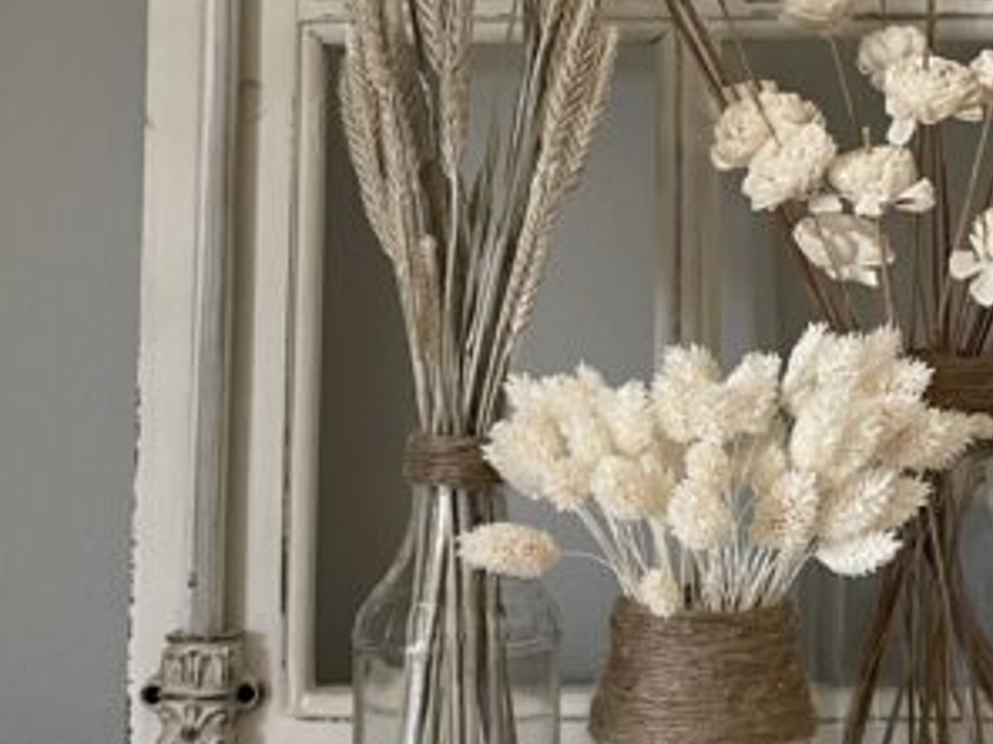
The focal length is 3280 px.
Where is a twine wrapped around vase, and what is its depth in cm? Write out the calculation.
Pixel: (702, 682)
Edge pixels: (598, 685), (803, 678)
Size in pixels = √((803 − 598)² + (685 − 678)²) = 205 px
Real size ≈ 6.8 cm
Distance = focal length × real size / size in pixels = 3280 × 6.8 / 205 = 108.8 cm
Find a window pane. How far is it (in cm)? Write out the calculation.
Pixel: (558, 340)
Edge pixels: (317, 668), (645, 45)
Size in pixels = √((645 − 317)² + (668 − 45)²) = 704 px
Real size ≈ 28.2 cm
Distance = focal length × real size / size in pixels = 3280 × 28.2 / 704 = 131.4 cm
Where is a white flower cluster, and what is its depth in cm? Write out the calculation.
Pixel: (726, 467)
Edge pixels: (464, 541), (967, 440)
Size in pixels = √((967 − 464)² + (541 − 440)²) = 513 px
Real size ≈ 16.8 cm
Distance = focal length × real size / size in pixels = 3280 × 16.8 / 513 = 107.4 cm
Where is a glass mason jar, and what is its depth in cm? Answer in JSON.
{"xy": [977, 702], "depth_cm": 118.4}
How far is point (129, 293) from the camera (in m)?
1.318
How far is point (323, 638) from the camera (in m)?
1.294
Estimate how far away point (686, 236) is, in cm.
127.4
